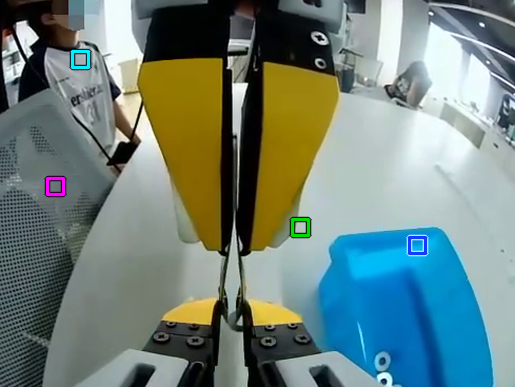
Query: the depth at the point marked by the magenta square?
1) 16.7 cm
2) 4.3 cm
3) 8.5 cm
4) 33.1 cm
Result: 1)
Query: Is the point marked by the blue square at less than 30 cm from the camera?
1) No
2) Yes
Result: 2)
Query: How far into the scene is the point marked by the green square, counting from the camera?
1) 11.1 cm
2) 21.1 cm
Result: 2)
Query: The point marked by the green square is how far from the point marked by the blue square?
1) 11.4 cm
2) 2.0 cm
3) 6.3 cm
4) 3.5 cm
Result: 1)
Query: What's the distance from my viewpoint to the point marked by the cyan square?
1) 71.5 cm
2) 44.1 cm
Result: 2)
